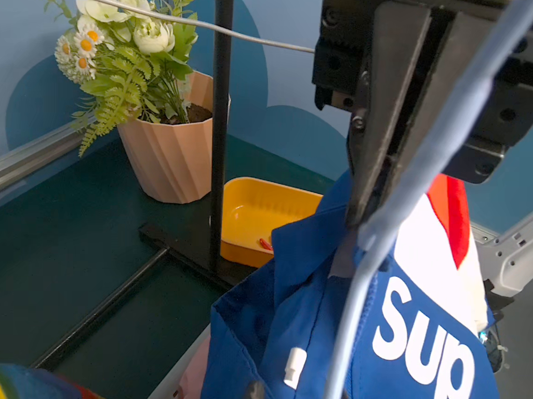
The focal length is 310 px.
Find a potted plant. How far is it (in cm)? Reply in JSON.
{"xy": [124, 54], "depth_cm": 37.6}
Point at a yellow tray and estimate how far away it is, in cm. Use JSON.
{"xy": [260, 205], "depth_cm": 63.3}
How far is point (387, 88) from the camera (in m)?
0.12
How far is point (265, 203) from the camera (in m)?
0.63
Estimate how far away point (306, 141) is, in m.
0.78
